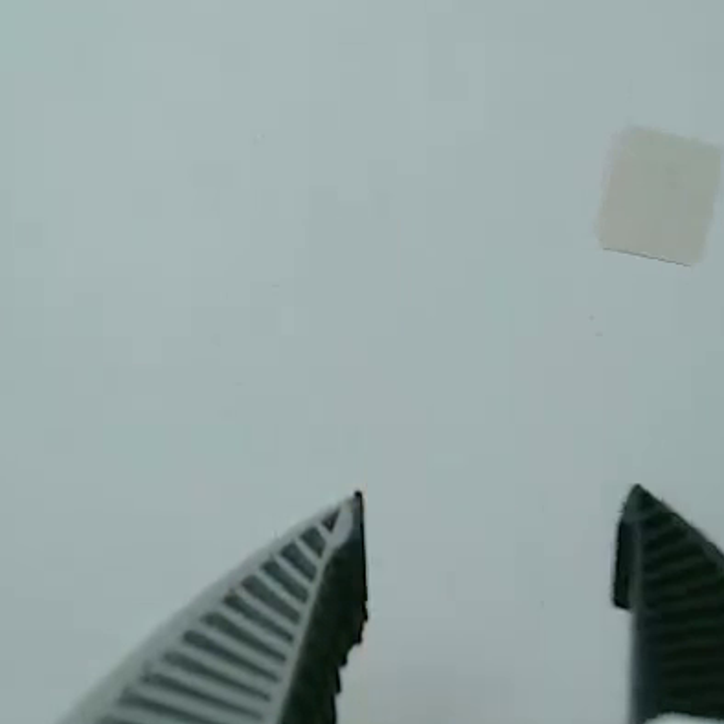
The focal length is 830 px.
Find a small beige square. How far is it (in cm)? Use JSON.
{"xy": [658, 197], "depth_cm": 40.7}
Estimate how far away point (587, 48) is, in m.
0.38
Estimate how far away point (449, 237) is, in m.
0.39
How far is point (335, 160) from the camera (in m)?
0.37
